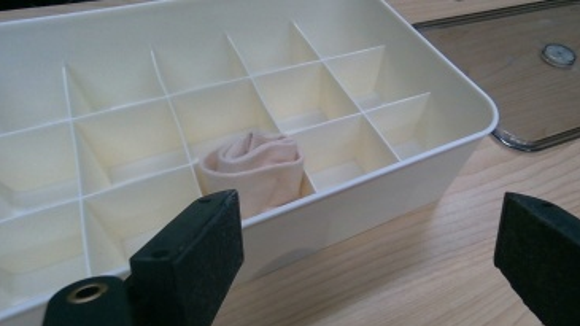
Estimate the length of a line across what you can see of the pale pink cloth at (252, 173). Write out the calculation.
Physical size ≈ 5.4 cm
Edges: (207, 191), (301, 155)
Size in the image = √((301 - 207)² + (191 - 155)²) = 101 px
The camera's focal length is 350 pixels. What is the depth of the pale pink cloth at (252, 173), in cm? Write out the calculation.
Distance = focal length × physical size / size in the image = 350 × 5.4 / 101 = 18.7 cm
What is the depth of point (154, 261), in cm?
6.2
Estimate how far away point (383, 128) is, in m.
0.256
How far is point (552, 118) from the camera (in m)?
0.322
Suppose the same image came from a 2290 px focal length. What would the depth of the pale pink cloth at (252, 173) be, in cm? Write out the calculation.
Distance = focal length × physical size / size in the image = 2290 × 5.4 / 101 = 122.4 cm
